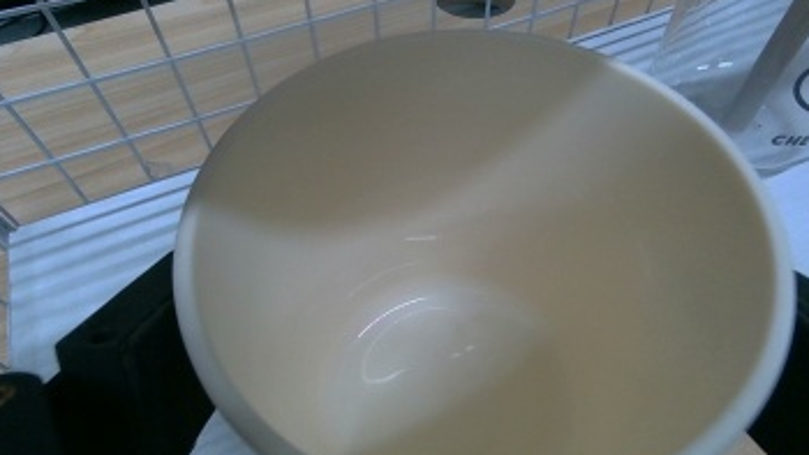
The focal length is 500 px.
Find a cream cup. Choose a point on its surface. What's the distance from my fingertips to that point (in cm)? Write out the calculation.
Where the fingertips would meet: at (452, 264), depth ~ 11.4 cm
Cream cup: at (474, 276), depth ~ 12.7 cm
Ahead = object depth - fingertip depth = 12.7 - 11.4 = 1.3 cm
Right of the fingertips ~ 0.7 cm
Down from the fingertips ~ 0.4 cm
Straight-line distance = sqrt(ahead**2 + right**2 + down**2) = sqrt(1.3**2 + 0.7**2 + 0.4**2) = 1.5 cm
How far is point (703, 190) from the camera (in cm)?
7.9
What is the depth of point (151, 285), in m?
0.074
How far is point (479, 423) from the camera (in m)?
0.108
